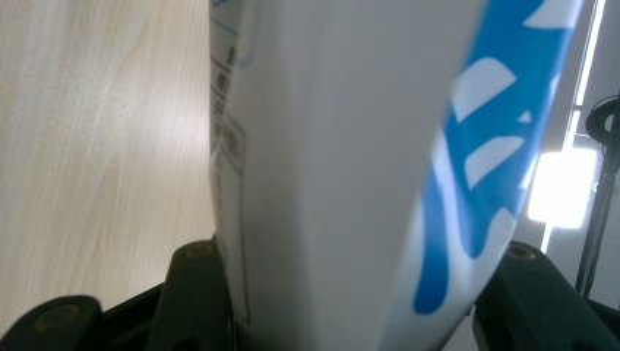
What's the 3D distance pixel (98, 40) to pixel (199, 94)? Roughly is fine. Answer in a sentence. Pixel (199, 94) lies at a distance from pixel (98, 40) of about 12 centimetres.
Pick the nearer of pixel (98, 40) and pixel (151, 253). Answer in a sentence. From the camera's viewpoint, the closer of pixel (98, 40) and pixel (151, 253) is pixel (98, 40).
Pixel (202, 120) — depth? Roughly is fine. Answer in a sentence. The z-distance from the camera to pixel (202, 120) is 30 centimetres.
Can you tell how far pixel (199, 104) is from the camera? Roughly is fine. Answer in a sentence. Pixel (199, 104) lies at roughly 29 centimetres from the camera.
What distance separates pixel (199, 94) from the camera? Roughly is fine. Answer in a sentence. Relative to the camera, pixel (199, 94) sits at a depth of 28 centimetres.
Is pixel (519, 265) less than 10 centimetres out from the lens? True or false? True
If you stretched a string from pixel (202, 120) straight to pixel (519, 265), how long would it be? Roughly is fine. Answer in a sentence. In the real scene, pixel (202, 120) and pixel (519, 265) are separated by 28 centimetres, point to point.
